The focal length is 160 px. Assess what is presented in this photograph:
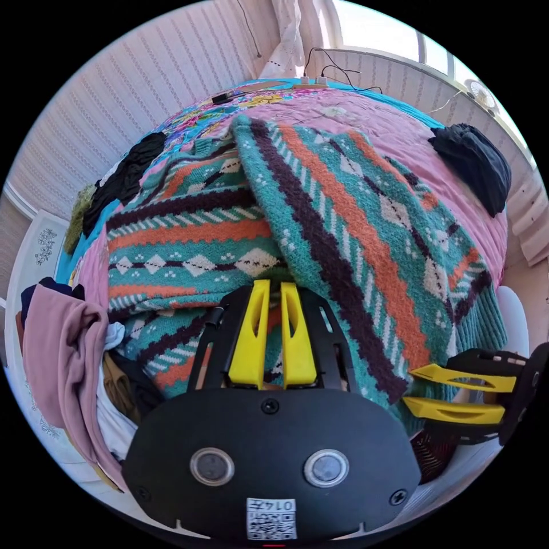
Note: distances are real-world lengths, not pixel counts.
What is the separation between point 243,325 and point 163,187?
1.013 ft

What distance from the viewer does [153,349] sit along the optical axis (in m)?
0.149

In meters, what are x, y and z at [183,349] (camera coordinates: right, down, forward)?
(-0.101, 0.074, 0.146)

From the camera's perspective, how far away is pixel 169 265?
7.25 inches

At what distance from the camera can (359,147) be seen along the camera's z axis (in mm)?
159

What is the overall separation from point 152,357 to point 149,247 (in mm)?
158

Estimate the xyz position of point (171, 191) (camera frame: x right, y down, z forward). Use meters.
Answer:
(-0.183, -0.155, 0.218)

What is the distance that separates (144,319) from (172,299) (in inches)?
2.69

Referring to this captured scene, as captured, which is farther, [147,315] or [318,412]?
[147,315]

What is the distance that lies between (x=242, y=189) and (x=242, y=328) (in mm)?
180

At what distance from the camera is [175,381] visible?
133 mm

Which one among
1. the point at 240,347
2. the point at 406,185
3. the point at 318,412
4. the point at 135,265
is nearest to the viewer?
the point at 318,412

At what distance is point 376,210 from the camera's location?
0.469 feet

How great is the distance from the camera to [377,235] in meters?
0.136

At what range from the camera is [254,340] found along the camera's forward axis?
0.251 feet

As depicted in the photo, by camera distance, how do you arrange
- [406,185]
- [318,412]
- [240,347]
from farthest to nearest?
1. [406,185]
2. [240,347]
3. [318,412]

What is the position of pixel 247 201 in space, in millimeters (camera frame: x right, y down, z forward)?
(-37, -101, 187)

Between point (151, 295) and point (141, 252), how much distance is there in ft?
0.308

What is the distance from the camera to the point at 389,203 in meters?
0.141

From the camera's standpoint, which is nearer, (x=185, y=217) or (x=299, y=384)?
(x=299, y=384)

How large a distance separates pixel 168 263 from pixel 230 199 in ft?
0.388

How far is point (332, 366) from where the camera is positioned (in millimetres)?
64

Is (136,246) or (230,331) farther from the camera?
(136,246)
